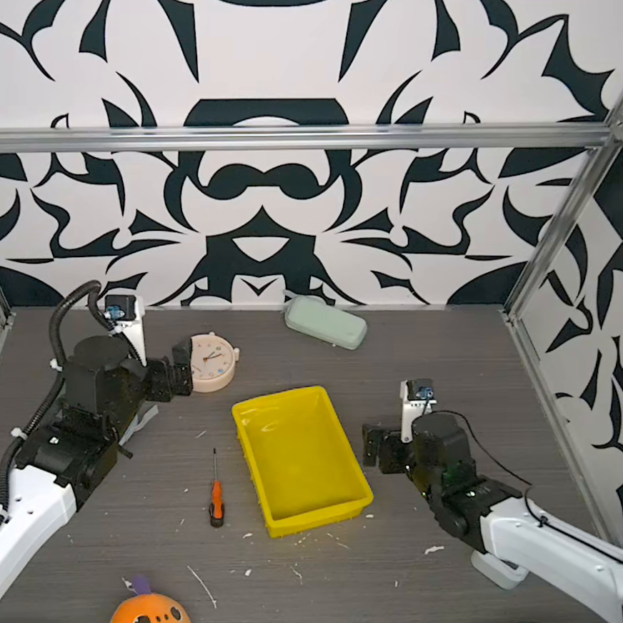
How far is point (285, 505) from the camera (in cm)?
92.9
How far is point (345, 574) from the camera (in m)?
0.87
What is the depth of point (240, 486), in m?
0.96
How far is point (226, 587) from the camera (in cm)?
85.0
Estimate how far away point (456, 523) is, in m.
0.64
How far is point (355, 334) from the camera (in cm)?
114.1
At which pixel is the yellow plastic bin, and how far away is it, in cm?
(306, 472), 98.7 cm
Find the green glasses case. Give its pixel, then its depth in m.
(310, 316), 1.193 m
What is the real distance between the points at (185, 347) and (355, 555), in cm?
46.4
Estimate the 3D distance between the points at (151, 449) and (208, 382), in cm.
17.2
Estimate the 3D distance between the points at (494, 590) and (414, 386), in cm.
35.9
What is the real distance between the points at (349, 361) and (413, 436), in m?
0.46
